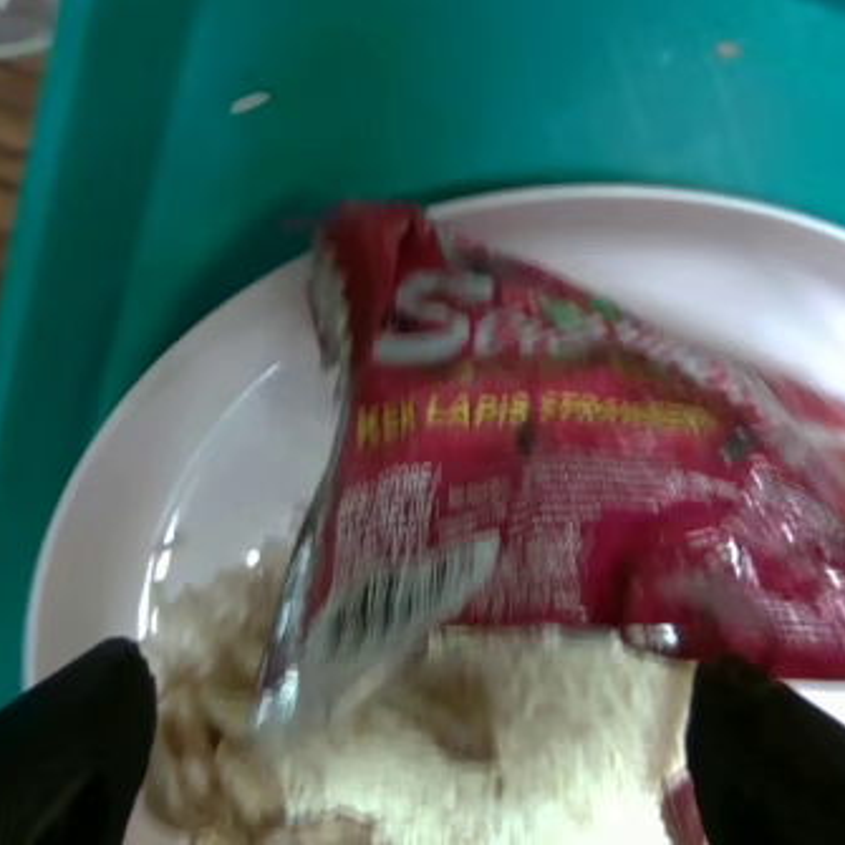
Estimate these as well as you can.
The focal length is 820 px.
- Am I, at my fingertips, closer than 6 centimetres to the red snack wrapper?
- Yes.
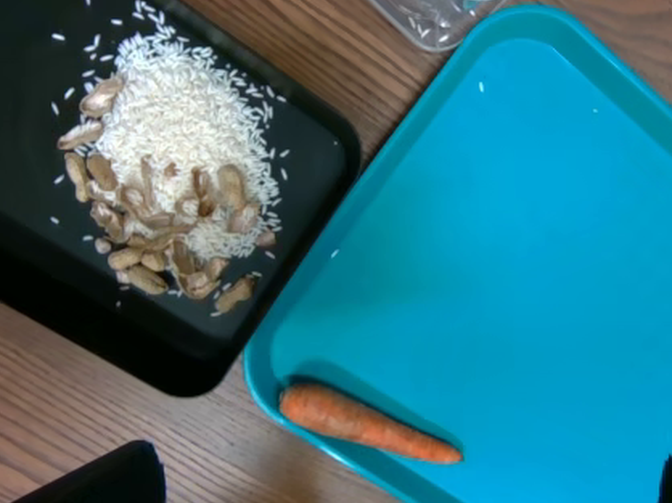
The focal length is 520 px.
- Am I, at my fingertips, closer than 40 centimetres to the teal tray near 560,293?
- Yes.
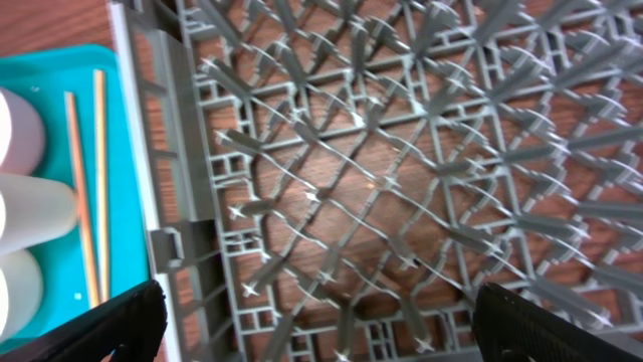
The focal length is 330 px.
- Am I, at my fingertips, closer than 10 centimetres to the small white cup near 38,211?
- No.
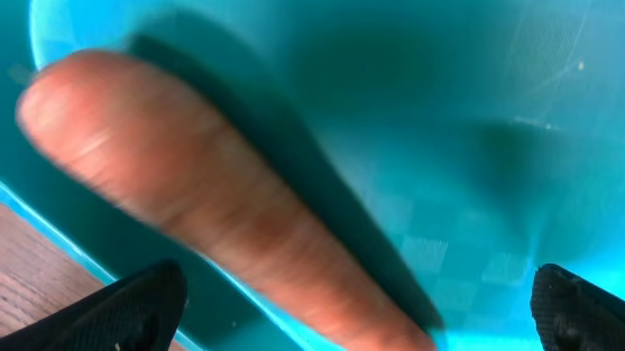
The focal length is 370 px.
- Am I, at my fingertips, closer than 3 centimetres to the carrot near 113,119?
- No.
